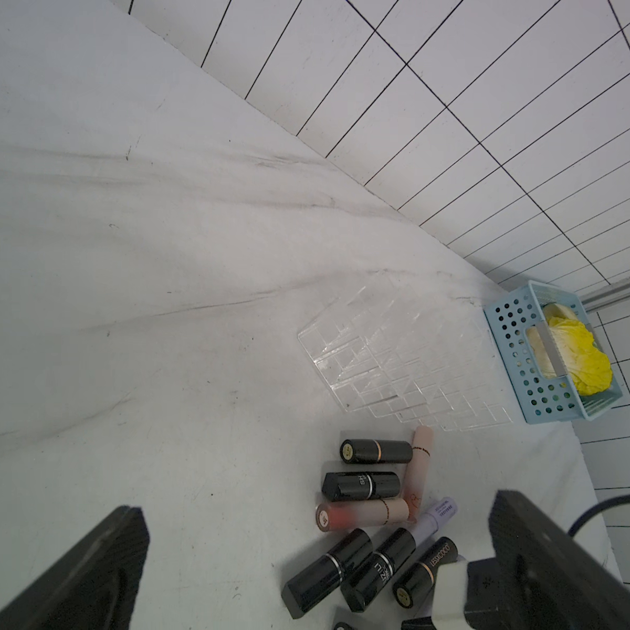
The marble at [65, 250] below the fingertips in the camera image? No.
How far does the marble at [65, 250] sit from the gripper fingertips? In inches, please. Close to 8.7 in.
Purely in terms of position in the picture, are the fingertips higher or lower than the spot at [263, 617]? The fingertips are higher in the picture.
